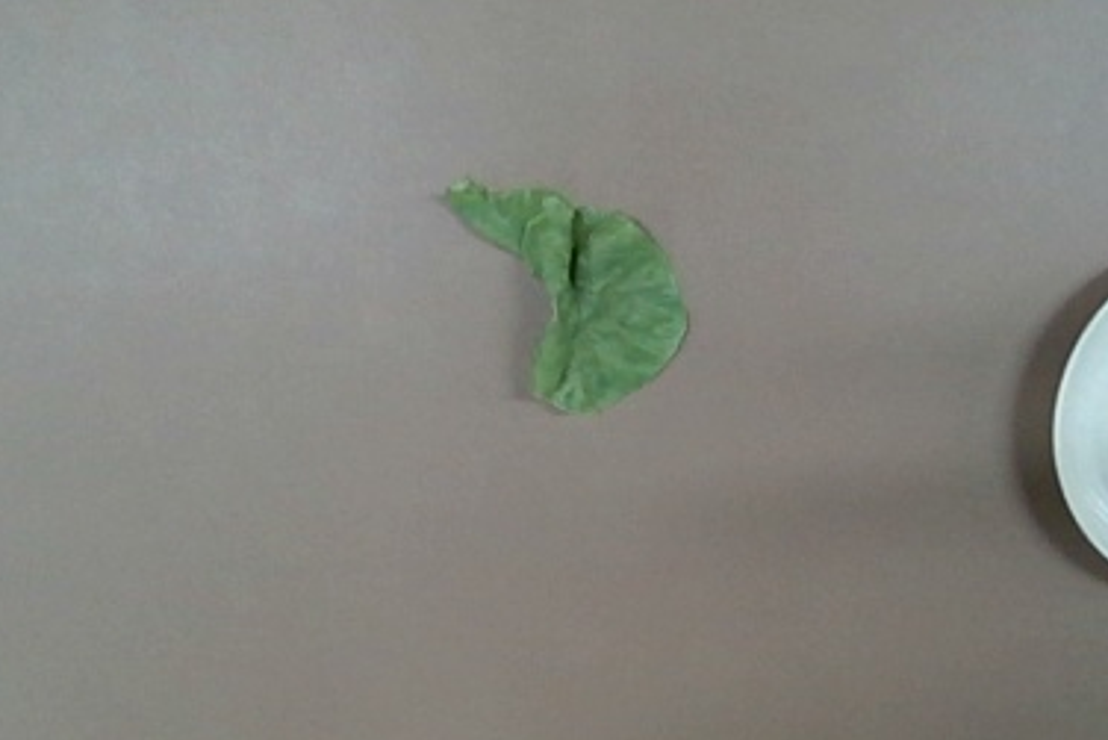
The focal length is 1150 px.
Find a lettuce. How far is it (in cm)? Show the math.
Location: (584, 293)
Edge pixels: (539, 188), (631, 392)
Size in pixels = sqrt((631 - 539)^2 + (392 - 188)^2) = 224 px
True size: about 12.0 cm
Distance from the camera = focal length * true size / size in pixels = 1150 * 12.0 / 224 = 61.6 cm
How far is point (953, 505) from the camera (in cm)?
64.5
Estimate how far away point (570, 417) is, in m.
0.63
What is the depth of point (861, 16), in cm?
60.2
